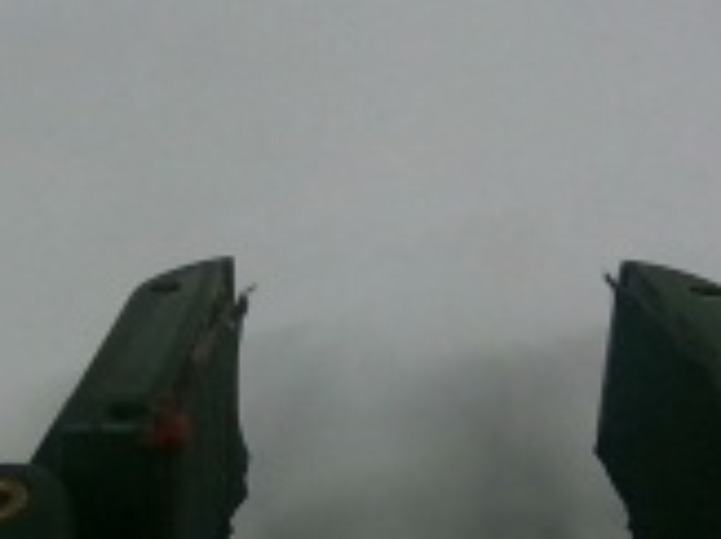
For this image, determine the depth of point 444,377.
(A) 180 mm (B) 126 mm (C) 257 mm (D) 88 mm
(B) 126 mm
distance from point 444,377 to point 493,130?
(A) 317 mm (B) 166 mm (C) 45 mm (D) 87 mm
(C) 45 mm
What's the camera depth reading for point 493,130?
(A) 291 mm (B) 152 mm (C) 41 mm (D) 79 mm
(B) 152 mm
